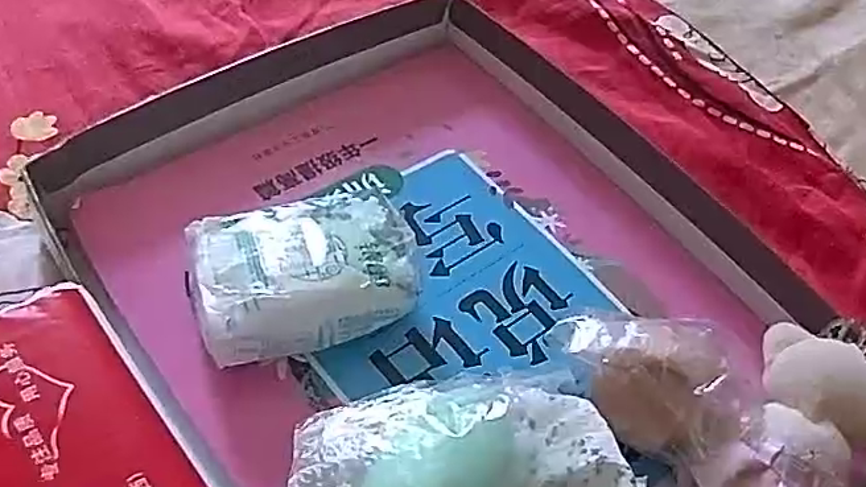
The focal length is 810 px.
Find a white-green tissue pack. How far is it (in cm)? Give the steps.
Position in the image: (300, 287)
Endpoints: (195, 302), (414, 245)
Span in the image = √((414 - 195)² + (302 - 245)²) = 226 px
Physical span ≈ 8.0 cm
Distance from the camera = focal length · physical span / span in the image = 810 · 8.0 / 226 = 28.7 cm
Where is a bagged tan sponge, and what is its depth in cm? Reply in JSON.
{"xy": [650, 379], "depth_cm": 25.4}
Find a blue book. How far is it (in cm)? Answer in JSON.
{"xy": [491, 287], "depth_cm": 31.6}
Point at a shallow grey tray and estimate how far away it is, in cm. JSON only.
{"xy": [267, 62], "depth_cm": 34.6}
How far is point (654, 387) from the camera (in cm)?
25.3
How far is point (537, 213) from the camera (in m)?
0.341
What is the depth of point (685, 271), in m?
0.331
